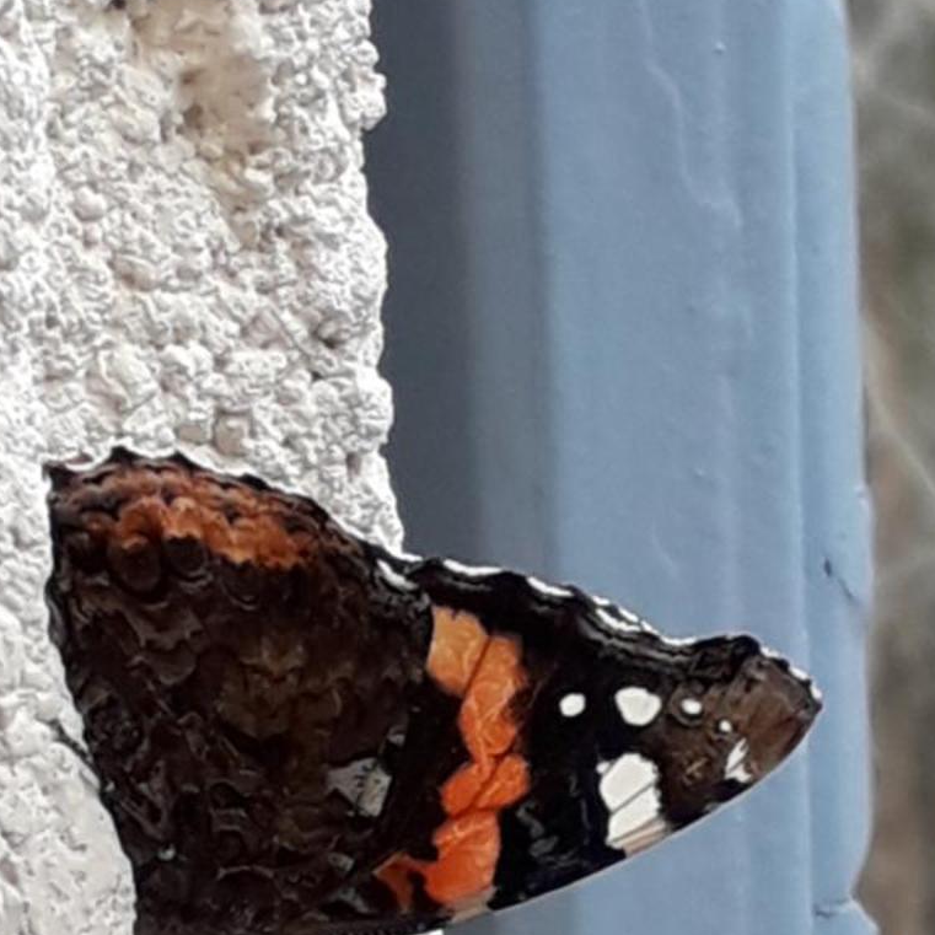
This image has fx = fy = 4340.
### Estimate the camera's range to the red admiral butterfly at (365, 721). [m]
Roughly 0.209 m.

